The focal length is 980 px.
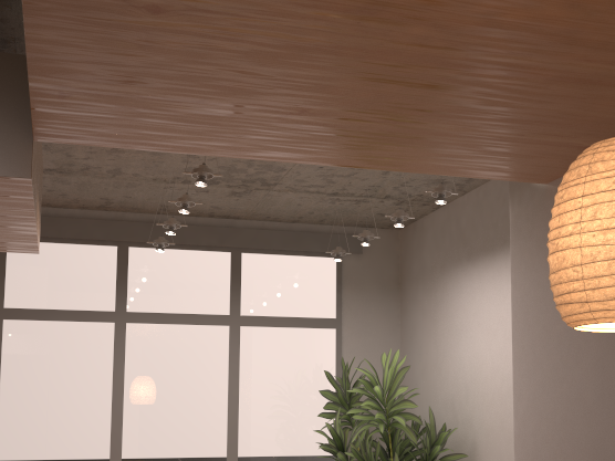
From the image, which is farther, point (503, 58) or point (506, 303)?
point (506, 303)

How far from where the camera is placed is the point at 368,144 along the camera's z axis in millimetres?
4494

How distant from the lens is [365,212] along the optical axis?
8.90 m

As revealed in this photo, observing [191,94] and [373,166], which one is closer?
[191,94]

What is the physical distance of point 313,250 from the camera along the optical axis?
936 centimetres

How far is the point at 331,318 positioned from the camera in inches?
367

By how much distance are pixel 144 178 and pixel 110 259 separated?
1424mm

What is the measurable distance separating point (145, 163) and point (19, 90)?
272cm

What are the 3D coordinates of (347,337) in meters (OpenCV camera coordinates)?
(0.39, 1.03, 9.33)

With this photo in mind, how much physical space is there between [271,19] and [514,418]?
3.08 m

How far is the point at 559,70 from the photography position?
3490 mm

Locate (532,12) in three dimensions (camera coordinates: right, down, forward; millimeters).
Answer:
(697, -674, 3012)

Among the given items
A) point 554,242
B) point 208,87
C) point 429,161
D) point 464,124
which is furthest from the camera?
point 429,161

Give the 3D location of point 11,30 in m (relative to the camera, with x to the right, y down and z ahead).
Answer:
(-1.41, -0.95, 4.90)

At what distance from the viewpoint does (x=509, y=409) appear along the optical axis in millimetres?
7019

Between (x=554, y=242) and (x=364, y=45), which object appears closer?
(x=554, y=242)

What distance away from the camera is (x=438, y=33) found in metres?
3.20

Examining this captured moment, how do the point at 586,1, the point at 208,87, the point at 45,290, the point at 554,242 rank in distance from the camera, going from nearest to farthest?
the point at 554,242 → the point at 586,1 → the point at 208,87 → the point at 45,290

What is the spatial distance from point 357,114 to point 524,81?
29.6 inches

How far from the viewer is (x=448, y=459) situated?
7545mm

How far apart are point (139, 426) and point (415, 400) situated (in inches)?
98.1

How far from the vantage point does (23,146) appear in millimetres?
4554

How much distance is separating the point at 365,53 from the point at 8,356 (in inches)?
241
